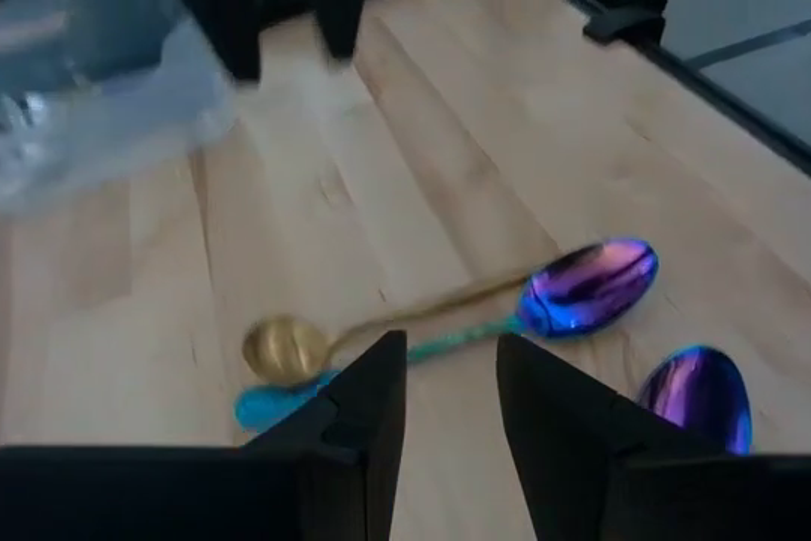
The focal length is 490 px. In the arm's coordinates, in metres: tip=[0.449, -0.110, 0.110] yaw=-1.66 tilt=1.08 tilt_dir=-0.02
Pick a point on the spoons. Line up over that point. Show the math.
Spoons: at (590, 286)
Where the gripper would land: (482, 507)
Error right in the picture ≈ 0.056 m
Error up in the picture ≈ 0.080 m
Picture right, in the arm's axes = (cos(yaw), sin(yaw)) = (cos(-1.66), sin(-1.66)) = (-0.089, -0.996)
Picture up, in the arm's axes = (-sin(yaw), cos(yaw)) = (0.996, -0.089)
Move = error right × picture right + error up × picture up = 0.056 × (-0.089, -0.996) + 0.080 × (0.996, -0.089) = (0.075, -0.063) m
Goal = tip + move = (0.449, -0.110) + (0.075, -0.063) = (0.524, -0.173) m
Distance to move = √(0.075² + (-0.063)²) = 0.098 m
Lined up before moving (within 0.02 m)? 0.098 ≥ 0.02, so no
